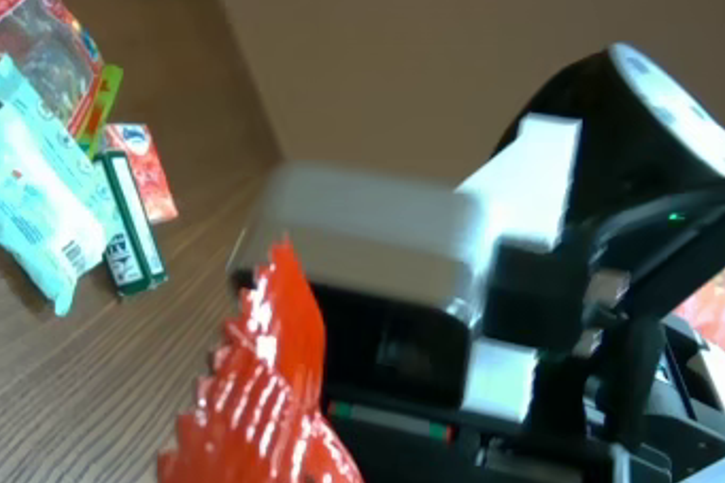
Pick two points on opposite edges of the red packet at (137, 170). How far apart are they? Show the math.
Physical size ≈ 7.2 cm
Opposite edges: (120, 124), (157, 222)
Apparent size = sqrt((157 - 120)^2 + (222 - 124)^2) = 105 px
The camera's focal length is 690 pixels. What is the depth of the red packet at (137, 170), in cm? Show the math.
Depth = focal length * physical size / apparent size = 690 * 7.2 / 105 = 47.3 cm
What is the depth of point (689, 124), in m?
0.187
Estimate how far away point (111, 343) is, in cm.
46.2
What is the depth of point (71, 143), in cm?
40.5
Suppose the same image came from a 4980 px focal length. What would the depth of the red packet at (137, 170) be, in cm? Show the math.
Depth = focal length * physical size / apparent size = 4980 * 7.2 / 105 = 341.5 cm
